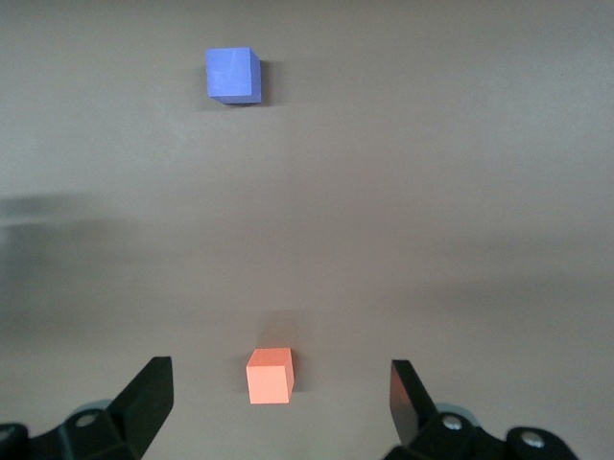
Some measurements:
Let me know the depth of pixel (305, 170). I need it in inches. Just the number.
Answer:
22.0
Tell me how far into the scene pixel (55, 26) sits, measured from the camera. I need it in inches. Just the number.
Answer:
21.8
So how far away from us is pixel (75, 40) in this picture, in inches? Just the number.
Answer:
21.9
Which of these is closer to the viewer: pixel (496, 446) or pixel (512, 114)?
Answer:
pixel (496, 446)
